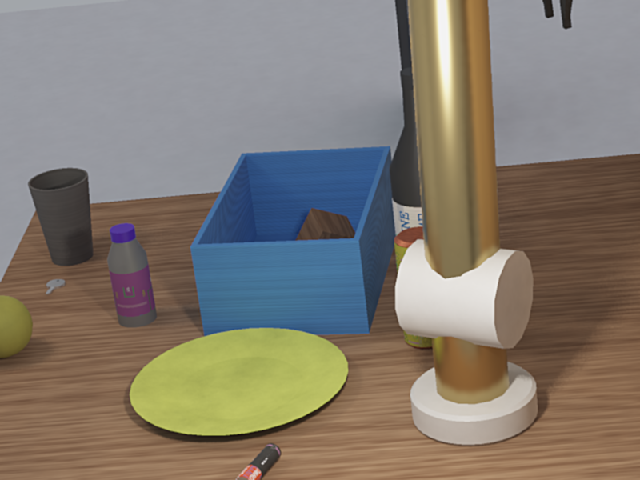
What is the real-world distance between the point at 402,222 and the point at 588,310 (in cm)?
24.3

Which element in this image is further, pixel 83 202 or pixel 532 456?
pixel 83 202

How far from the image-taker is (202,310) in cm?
197.6

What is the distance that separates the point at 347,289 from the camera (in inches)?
76.11

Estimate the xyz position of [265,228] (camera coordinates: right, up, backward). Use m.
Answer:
(-0.074, 0.016, -2.245)

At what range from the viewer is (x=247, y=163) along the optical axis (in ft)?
7.25

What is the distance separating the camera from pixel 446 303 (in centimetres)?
165.2

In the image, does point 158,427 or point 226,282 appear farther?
point 226,282

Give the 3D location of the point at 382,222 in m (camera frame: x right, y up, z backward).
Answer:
(0.078, 0.023, -2.080)

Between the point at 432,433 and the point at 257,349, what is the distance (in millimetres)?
300

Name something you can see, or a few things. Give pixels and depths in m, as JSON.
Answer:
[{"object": "bottle", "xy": [130, 278], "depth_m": 2.012}, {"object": "key", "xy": [54, 285], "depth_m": 2.174}]

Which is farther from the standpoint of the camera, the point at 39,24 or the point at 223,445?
the point at 39,24

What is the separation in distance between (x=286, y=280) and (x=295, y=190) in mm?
296

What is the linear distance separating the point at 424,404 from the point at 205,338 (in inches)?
13.66

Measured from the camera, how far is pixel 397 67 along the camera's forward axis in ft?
17.57

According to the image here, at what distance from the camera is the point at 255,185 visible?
2.22 m

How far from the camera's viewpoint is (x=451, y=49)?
5.138 feet

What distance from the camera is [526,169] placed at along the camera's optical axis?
7.771 feet
